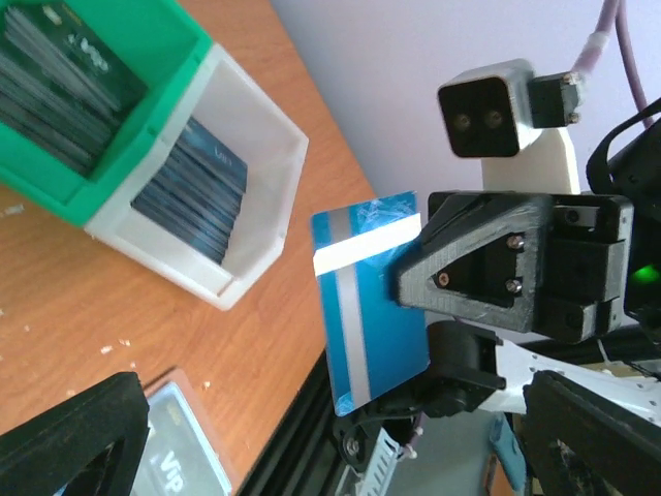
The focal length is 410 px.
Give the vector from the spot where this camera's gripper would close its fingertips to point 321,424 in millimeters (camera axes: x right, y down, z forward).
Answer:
(-7, 143, 314)

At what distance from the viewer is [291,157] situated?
380 millimetres

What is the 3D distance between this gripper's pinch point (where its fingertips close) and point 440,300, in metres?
0.095

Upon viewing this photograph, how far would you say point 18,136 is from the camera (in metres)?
0.227

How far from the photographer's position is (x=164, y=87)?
0.938 ft

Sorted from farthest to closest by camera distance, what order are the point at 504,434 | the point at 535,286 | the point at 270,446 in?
the point at 504,434 > the point at 270,446 > the point at 535,286

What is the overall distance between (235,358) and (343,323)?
0.222 meters

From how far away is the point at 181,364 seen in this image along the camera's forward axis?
310 mm

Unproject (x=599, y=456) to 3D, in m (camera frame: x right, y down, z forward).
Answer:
(0.047, 0.036, 0.069)

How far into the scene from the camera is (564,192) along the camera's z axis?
7.96 inches

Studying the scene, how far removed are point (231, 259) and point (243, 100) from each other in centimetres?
14.8

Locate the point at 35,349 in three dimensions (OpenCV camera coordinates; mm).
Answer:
(-175, 60, 240)

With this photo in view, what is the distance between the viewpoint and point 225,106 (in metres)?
0.375

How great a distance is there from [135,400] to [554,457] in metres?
0.091

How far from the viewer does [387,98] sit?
0.625 metres

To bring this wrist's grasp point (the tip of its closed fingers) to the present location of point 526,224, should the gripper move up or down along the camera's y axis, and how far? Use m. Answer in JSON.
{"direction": "up", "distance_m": 0.046}

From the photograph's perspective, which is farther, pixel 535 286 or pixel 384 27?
pixel 384 27

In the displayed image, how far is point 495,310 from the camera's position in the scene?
0.187 m

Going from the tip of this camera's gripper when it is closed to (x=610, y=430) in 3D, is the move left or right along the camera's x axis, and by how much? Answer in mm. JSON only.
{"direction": "right", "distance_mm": 45}

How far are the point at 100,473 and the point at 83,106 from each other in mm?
291

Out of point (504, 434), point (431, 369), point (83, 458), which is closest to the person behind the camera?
point (83, 458)

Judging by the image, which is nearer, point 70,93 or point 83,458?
point 83,458

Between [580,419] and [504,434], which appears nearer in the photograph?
[580,419]

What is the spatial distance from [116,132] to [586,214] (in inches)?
12.50

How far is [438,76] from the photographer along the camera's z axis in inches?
23.01

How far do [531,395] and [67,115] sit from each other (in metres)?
0.326

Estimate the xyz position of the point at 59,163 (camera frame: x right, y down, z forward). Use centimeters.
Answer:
(-16.1, -5.1, 24.1)
